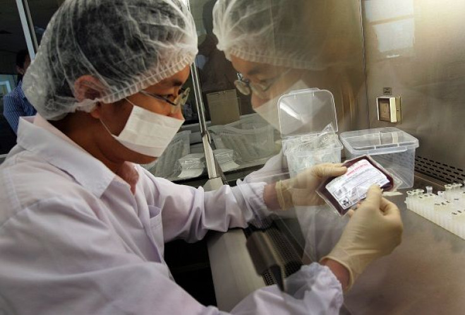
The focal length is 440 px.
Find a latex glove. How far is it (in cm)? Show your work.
Location: (368, 233)
Opposite edges: (347, 289), (390, 202)
Size in the image = sqrt((390 - 347)^2 + (289 - 202)^2) = 97 px
Real size: about 14.1 cm
Distance from the camera = focal length * real size / size in the image = 440 * 14.1 / 97 = 64.0 cm
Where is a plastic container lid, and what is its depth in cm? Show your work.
Location: (378, 141)
Opposite edges: (342, 141), (417, 141)
Size in the image = 417 - 342 = 75 px
Real size: about 17.0 cm
Distance from the camera = focal length * real size / size in the image = 440 * 17.0 / 75 = 99.7 cm
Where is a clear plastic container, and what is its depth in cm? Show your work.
Location: (307, 128)
Opposite edges: (306, 89), (310, 166)
Size in the image = sqrt((310 - 306)^2 + (166 - 89)^2) = 77 px
Real size: about 19.2 cm
Distance from the camera = focal length * real size / size in the image = 440 * 19.2 / 77 = 109.7 cm
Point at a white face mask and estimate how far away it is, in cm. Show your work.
Location: (147, 131)
Opposite edges: (108, 132), (179, 129)
Size in the image = sqrt((179 - 108)^2 + (132 - 129)^2) = 71 px
Real size: about 11.5 cm
Distance from the camera = focal length * real size / size in the image = 440 * 11.5 / 71 = 71.3 cm
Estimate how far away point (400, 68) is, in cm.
98.8
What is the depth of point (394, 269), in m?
0.641
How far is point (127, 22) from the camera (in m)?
0.665
